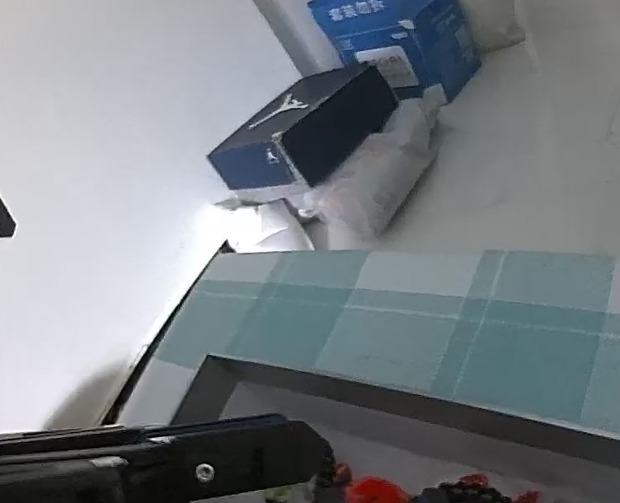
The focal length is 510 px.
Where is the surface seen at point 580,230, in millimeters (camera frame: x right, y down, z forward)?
(447, -54, 770)

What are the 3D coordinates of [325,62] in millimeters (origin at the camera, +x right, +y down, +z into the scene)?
(27, -528, 1346)

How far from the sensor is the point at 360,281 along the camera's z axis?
290mm

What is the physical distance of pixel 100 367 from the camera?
970mm

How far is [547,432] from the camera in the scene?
0.123 meters

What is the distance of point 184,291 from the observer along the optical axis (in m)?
1.108

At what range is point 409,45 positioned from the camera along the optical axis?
1180 millimetres

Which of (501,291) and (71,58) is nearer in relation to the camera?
(501,291)

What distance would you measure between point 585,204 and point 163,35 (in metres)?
0.907

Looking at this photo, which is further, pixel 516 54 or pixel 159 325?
pixel 516 54

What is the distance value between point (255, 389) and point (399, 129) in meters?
0.908

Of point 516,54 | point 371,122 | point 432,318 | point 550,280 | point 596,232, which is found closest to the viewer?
point 550,280

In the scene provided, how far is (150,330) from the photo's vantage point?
105.2cm

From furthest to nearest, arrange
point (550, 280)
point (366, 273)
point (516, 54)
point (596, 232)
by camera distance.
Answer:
point (516, 54), point (596, 232), point (366, 273), point (550, 280)

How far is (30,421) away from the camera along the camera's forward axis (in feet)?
2.815

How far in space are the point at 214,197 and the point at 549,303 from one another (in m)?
0.996

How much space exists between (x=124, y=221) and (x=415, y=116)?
647mm

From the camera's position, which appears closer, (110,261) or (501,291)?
(501,291)

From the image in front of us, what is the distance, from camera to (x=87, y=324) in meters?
0.953

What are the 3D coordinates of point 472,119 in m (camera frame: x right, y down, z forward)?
(0.376, -0.332, 1.159)

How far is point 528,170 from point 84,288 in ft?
2.957

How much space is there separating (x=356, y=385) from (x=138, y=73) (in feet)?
3.273

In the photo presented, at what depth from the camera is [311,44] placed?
131.2 cm
